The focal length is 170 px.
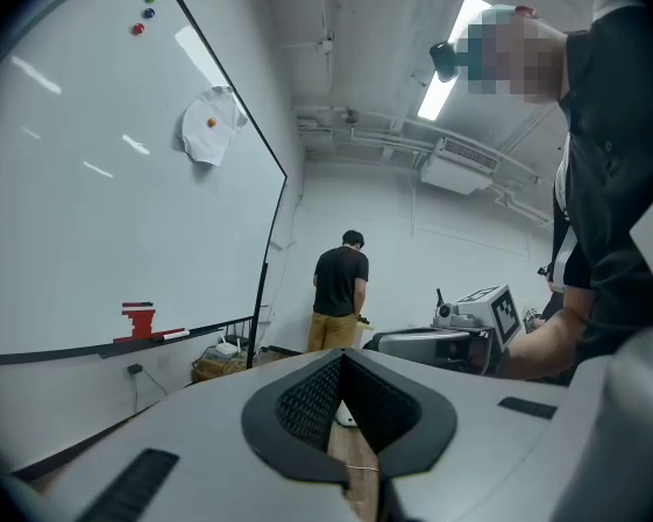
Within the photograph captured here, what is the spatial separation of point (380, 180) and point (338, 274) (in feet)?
6.54

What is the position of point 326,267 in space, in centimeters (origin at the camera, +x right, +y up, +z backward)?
(-0.1, -5.7, -143.2)

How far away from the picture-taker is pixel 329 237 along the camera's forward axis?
8.269 ft

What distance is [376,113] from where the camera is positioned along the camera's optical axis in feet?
5.25

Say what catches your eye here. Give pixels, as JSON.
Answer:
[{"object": "ceiling light strip", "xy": [435, 97]}, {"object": "whiteboard", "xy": [72, 231]}]

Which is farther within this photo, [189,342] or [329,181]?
[329,181]

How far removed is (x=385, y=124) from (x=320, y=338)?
2.60 meters

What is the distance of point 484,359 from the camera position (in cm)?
12.3

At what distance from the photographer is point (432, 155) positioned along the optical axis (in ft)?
6.48

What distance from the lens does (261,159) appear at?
777 millimetres

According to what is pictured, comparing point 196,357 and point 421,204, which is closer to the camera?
point 196,357

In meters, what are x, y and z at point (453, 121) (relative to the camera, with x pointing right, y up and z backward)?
(1.645, 1.877, -1.630)

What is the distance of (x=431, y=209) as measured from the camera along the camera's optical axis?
8.096 feet

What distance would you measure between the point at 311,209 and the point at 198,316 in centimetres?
228.0

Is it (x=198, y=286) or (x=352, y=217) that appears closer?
(x=198, y=286)

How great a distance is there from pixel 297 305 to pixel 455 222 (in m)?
2.79

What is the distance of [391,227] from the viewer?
2478 mm

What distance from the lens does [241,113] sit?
541 mm
